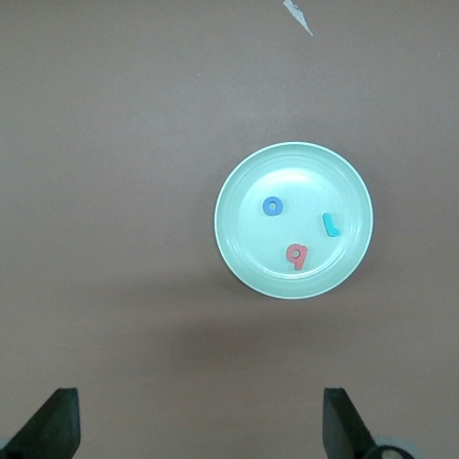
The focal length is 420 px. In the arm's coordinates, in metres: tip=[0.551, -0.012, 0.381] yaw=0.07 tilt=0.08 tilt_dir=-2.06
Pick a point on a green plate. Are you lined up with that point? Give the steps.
Green plate: at (293, 220)
Spot straight below the gripper: (232, 244)
Gap right in the picture ≈ 0.078 m
Gap up in the picture ≈ 0.029 m
Picture right, in the arm's axes = (cos(yaw), sin(yaw)) = (cos(0.07), sin(0.07)) = (0.998, 0.070)
Picture up, in the arm's axes = (-sin(yaw), cos(yaw)) = (-0.070, 0.998)
Move = gap right × picture right + gap up × picture up = 0.078 × (0.998, 0.070) + 0.029 × (-0.070, 0.998) = (0.076, 0.034) m
Target = tip + move = (0.551, -0.012) + (0.076, 0.034) = (0.627, 0.022) m
Distance to move = √(0.076² + 0.034²) = 0.083 m
Lined up (within 0.02 m)? 0.083 ≥ 0.02, so no
